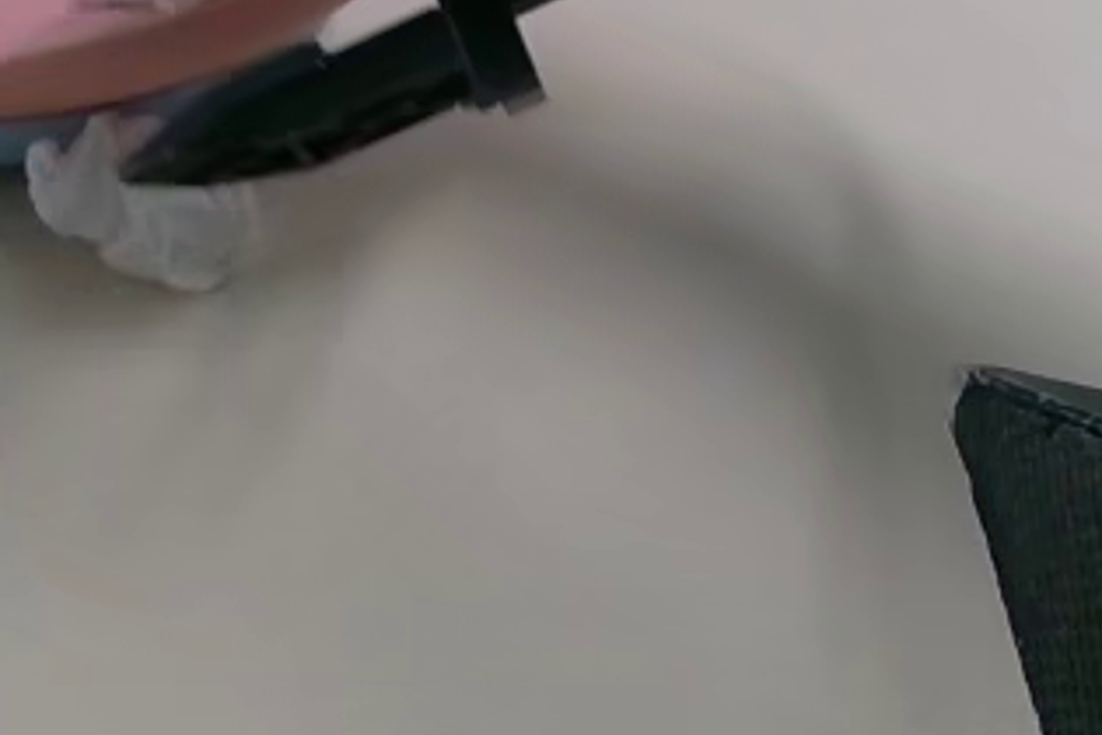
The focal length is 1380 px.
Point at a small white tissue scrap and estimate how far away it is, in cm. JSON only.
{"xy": [183, 239], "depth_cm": 30.5}
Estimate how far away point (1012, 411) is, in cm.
9.5
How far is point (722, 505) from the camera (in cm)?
26.2
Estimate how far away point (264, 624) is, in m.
0.242
